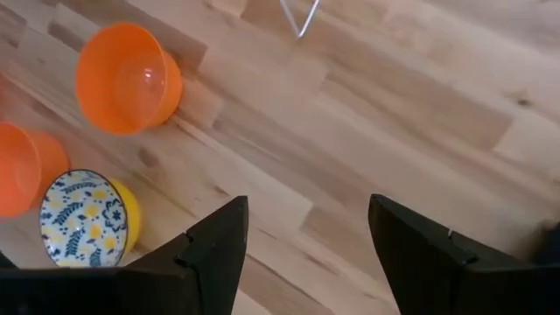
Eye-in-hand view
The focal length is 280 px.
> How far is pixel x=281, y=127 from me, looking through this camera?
About 305mm from the camera.
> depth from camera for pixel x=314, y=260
300mm.
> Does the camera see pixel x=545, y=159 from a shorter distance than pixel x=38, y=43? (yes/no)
Yes
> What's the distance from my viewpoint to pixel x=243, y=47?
That's 313mm.
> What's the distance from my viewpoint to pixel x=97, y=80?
Around 332mm.
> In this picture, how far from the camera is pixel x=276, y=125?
Close to 306mm.
